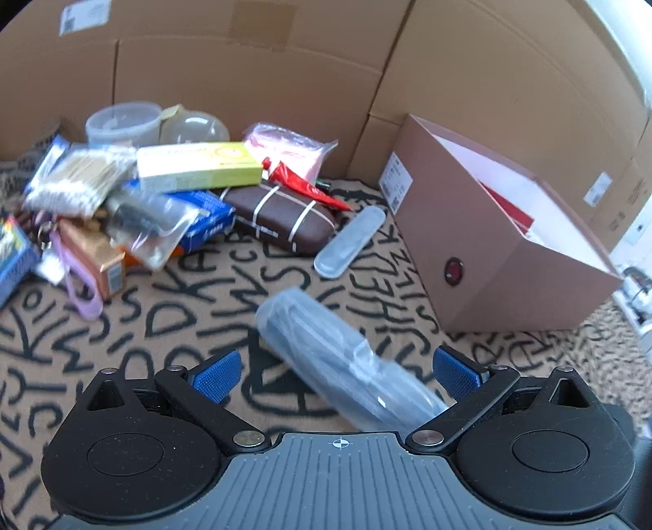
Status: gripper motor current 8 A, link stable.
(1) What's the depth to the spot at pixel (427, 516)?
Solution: about 3.6 cm
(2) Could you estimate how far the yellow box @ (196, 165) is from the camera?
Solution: about 24.3 cm
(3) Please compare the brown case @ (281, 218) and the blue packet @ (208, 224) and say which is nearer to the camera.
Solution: the blue packet
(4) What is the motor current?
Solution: The gripper motor current is 8 A.
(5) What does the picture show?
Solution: A gripper faces a pile of small packaged items, a clear plastic case and an open brownish-pink box on cloth printed with lettering.
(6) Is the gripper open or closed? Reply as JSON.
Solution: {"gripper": "open"}
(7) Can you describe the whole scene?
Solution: A gripper with blue pads reaches over a beige cloth covered in dark lettering. Small boxes, plastic bags, tubs and a brown pouch are piled on the left, with clear plastic cases near the middle and an open brownish-pink box on the right. Cardboard walls stand behind everything.
